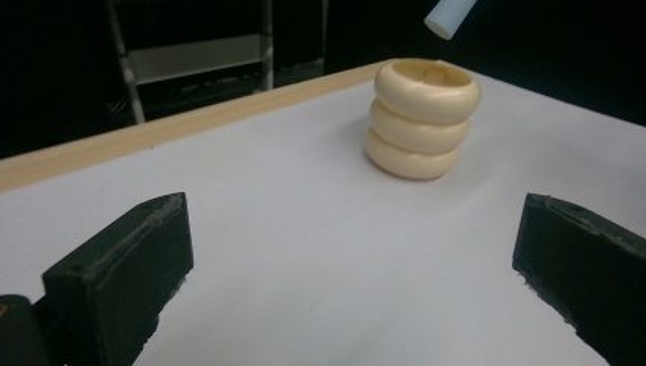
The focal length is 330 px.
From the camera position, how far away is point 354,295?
229 millimetres

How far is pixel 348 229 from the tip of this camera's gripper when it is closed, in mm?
170

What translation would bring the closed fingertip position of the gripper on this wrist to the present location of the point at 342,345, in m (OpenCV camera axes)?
(0.002, 0.092, 0.087)

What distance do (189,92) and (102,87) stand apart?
81.0cm

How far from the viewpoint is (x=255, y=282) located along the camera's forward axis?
0.229 metres

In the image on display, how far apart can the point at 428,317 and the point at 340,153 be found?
0.664 ft

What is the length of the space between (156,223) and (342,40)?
1555 mm

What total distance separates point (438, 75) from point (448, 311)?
9.69 inches

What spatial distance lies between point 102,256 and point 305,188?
0.856ft

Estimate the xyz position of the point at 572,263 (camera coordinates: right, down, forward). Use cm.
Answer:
(5.4, 1.7, 7.1)

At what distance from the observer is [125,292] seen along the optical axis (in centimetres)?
6.1

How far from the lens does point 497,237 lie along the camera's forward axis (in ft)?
0.943

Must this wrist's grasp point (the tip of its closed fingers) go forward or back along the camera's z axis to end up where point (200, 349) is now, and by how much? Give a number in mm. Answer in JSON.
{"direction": "forward", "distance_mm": 77}

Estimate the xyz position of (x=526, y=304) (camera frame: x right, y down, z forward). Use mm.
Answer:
(147, 88, 235)

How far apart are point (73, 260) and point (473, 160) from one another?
39.9 centimetres

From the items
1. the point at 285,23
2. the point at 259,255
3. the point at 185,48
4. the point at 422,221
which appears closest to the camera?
the point at 259,255

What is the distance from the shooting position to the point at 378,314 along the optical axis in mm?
218

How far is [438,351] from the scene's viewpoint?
0.662 ft

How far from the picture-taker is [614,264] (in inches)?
2.47

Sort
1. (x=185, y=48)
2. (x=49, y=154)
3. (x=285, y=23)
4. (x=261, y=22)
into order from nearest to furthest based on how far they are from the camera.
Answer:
(x=49, y=154) < (x=185, y=48) < (x=261, y=22) < (x=285, y=23)

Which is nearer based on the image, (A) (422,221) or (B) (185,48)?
(A) (422,221)

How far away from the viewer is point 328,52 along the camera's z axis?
1.643 metres

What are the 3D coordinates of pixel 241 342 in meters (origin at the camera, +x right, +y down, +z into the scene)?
(-0.048, 0.095, 0.195)

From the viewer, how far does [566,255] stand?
2.83 inches

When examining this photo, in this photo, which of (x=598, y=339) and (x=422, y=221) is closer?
(x=598, y=339)

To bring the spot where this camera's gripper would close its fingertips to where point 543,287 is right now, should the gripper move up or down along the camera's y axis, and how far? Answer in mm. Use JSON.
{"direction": "down", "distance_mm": 18}

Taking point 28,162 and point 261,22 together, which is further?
point 261,22
